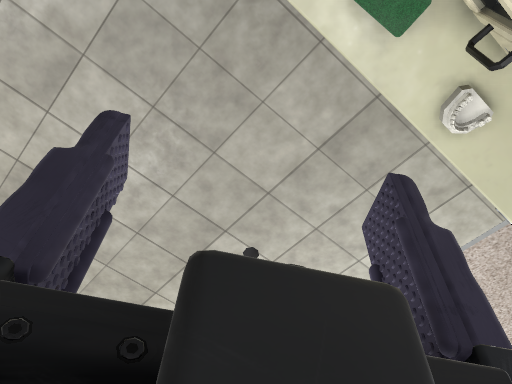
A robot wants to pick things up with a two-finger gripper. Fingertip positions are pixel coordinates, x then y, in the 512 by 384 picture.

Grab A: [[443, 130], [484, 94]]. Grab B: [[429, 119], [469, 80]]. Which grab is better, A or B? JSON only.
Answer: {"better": "A", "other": "slips"}

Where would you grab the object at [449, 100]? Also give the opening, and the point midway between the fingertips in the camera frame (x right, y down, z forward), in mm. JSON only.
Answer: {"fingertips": [[439, 129], [487, 93]], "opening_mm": 87, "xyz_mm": [336, -130, 677]}

